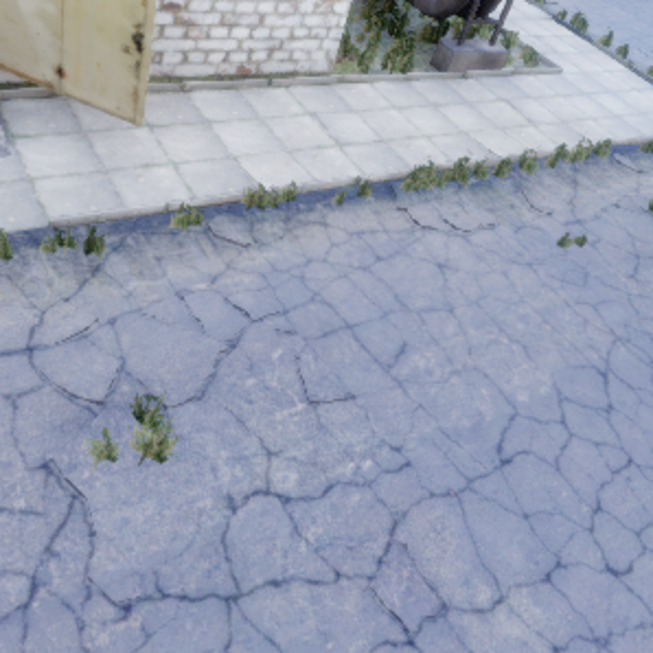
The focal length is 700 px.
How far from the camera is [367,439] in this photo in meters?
7.74

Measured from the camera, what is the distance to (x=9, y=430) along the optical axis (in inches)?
267

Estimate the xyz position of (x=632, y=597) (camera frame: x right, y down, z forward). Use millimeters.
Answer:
(3003, 2582, 7267)

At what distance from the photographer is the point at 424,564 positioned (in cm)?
694

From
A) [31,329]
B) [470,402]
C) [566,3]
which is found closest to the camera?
[31,329]

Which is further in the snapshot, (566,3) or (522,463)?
(566,3)

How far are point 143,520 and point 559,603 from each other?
3.95 metres

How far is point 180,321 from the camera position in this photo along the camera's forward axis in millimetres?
8181

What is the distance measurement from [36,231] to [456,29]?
41.1 feet

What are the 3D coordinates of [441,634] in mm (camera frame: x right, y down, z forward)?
(1010, 2617, 6538)

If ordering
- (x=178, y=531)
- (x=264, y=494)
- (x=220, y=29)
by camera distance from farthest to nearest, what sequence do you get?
(x=220, y=29) → (x=264, y=494) → (x=178, y=531)

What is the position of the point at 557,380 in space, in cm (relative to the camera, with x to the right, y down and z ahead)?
(297, 62, 911)

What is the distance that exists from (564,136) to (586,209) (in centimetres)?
278

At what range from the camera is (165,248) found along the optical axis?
8.95 m

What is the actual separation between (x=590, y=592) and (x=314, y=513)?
2.79m

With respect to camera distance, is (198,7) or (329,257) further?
(198,7)

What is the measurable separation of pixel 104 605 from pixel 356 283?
4.92m

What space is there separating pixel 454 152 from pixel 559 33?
9314 mm

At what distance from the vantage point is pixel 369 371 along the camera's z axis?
27.6 feet

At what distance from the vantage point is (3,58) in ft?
32.5

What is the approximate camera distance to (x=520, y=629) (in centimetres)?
675

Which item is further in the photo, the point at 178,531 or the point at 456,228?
the point at 456,228

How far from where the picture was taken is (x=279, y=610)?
632 centimetres
